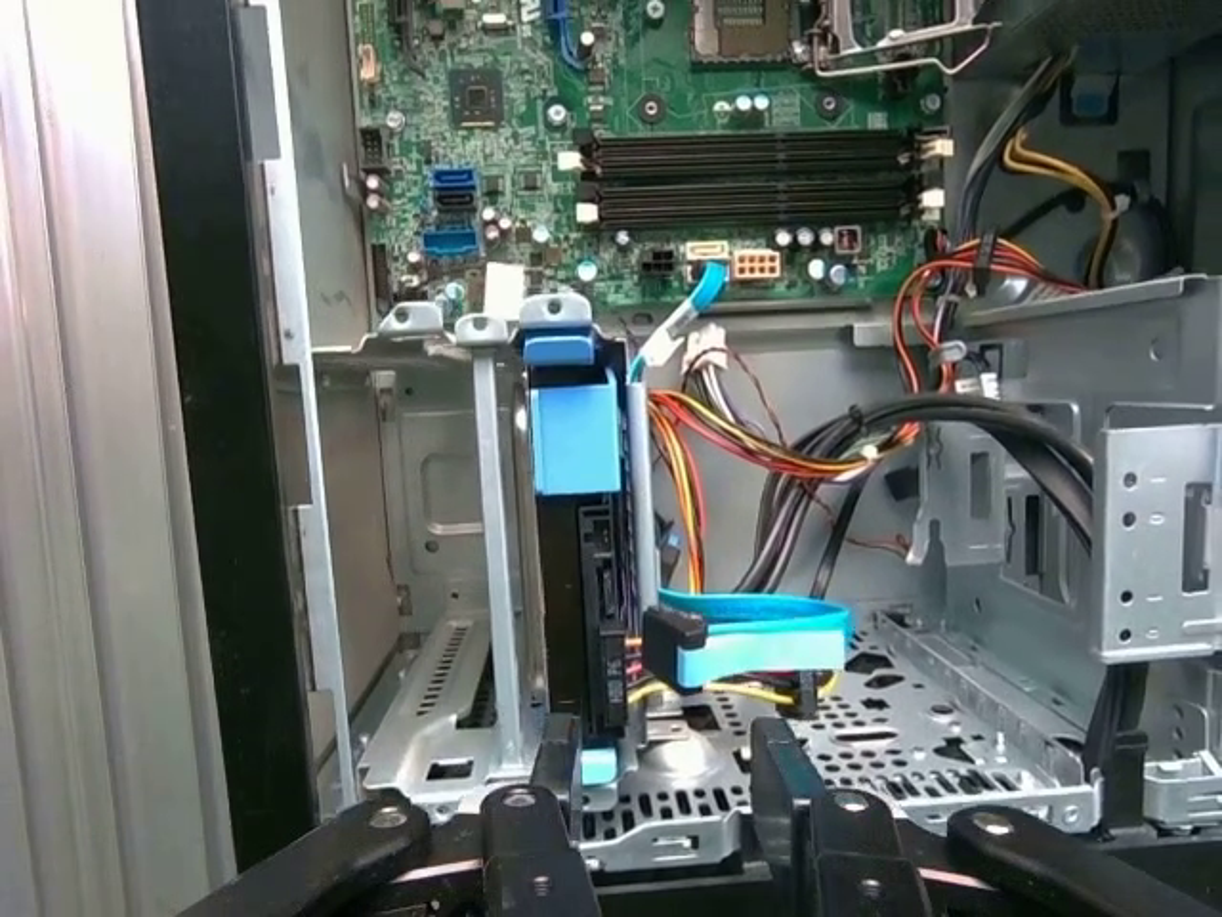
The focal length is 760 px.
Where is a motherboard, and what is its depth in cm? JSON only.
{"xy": [596, 148], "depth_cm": 31.5}
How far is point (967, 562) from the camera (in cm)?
30.6
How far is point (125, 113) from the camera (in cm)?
32.9
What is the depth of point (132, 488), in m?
0.35
